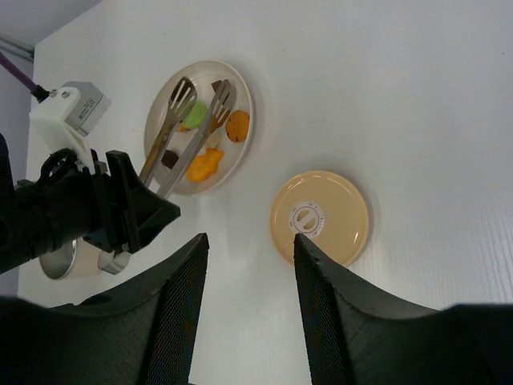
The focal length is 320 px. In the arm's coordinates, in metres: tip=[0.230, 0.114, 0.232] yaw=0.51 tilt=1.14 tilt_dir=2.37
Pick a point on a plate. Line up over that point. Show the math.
Plate: pixel (319, 204)
Going straight down, the gripper lands at: (353, 247)
Gap right in the picture ≈ -0.035 m
Gap up in the picture ≈ 0.047 m
Picture right, in the arm's axes = (cos(yaw), sin(yaw)) = (cos(0.51), sin(0.51)) = (0.873, 0.488)
Picture up, in the arm's axes = (-sin(yaw), cos(yaw)) = (-0.488, 0.873)
Move = gap right · picture right + gap up · picture up = -0.035 · (0.873, 0.488) + 0.047 · (-0.488, 0.873) = (-0.053, 0.024) m
Goal = tip + move = (0.230, 0.114) + (-0.053, 0.024) = (0.177, 0.138) m
Length of the move = √((-0.053)² + 0.024²) = 0.058 m
Lined up before moving (within 0.02 m)? 0.058 ≥ 0.02, so no
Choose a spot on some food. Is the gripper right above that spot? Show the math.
Food: pixel (237, 123)
Going straight down, the gripper lands at: (353, 247)
Gap right in the picture ≈ -0.143 m
Gap up in the picture ≈ 0.164 m
Picture right, in the arm's axes = (cos(yaw), sin(yaw)) = (cos(0.51), sin(0.51)) = (0.873, 0.488)
Picture up, in the arm's axes = (-sin(yaw), cos(yaw)) = (-0.488, 0.873)
Move = gap right · picture right + gap up · picture up = -0.143 · (0.873, 0.488) + 0.164 · (-0.488, 0.873) = (-0.205, 0.073) m
Goal = tip + move = (0.230, 0.114) + (-0.205, 0.073) = (0.025, 0.187) m
Length of the move = √((-0.205)² + 0.073²) = 0.218 m
Lined up (within 0.02 m)? 0.218 ≥ 0.02, so no
